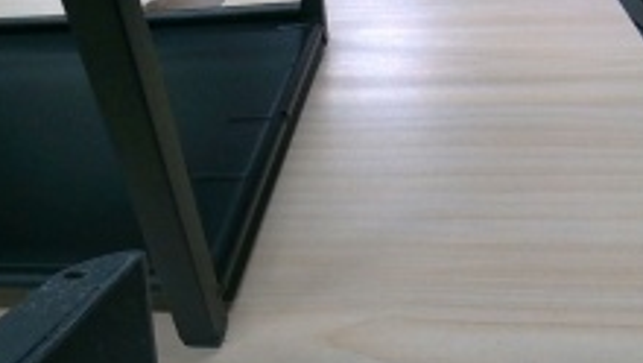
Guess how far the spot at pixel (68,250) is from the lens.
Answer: 0.266 m.
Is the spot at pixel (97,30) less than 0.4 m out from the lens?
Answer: Yes.
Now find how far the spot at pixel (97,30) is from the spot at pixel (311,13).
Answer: 0.276 m.
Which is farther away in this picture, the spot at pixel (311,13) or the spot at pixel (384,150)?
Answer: The spot at pixel (311,13).
